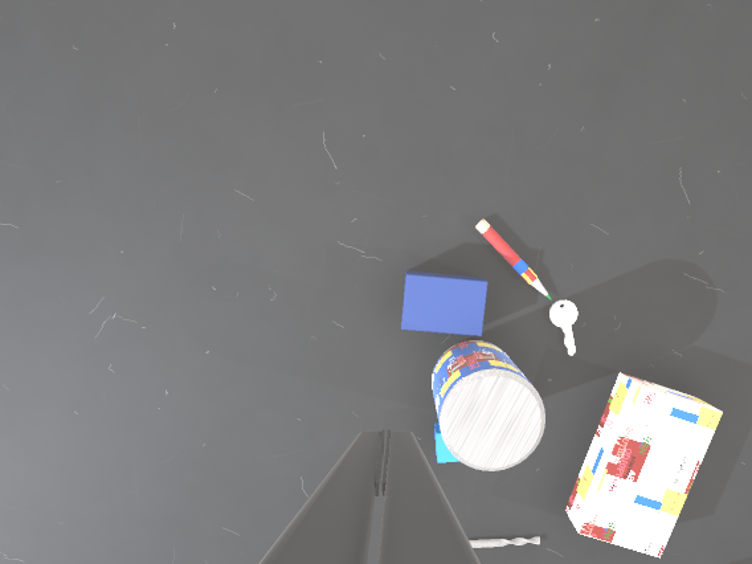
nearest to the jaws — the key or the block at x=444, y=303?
the block
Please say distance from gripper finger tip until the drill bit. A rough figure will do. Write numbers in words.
thirty-nine centimetres
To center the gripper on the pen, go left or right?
right
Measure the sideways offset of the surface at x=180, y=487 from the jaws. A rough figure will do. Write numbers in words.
left by twenty centimetres
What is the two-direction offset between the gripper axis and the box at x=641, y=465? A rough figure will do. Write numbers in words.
right by twenty centimetres, down by fourteen centimetres
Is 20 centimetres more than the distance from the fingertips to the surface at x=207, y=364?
no
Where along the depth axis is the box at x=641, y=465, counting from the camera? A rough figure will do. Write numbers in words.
forty-six centimetres
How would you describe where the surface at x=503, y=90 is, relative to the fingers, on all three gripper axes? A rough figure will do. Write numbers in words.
right by eight centimetres, up by sixteen centimetres, forward by thirty-two centimetres
